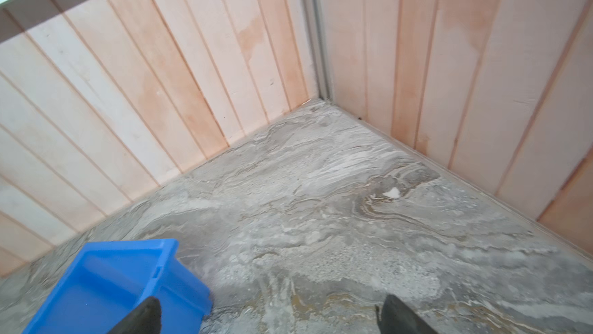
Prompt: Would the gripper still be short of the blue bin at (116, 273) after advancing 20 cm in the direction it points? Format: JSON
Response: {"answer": false}

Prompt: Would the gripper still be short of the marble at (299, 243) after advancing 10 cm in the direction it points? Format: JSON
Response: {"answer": true}

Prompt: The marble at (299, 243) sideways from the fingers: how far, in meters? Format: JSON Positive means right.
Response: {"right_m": 0.045}

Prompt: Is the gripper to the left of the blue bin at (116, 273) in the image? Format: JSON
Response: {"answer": false}

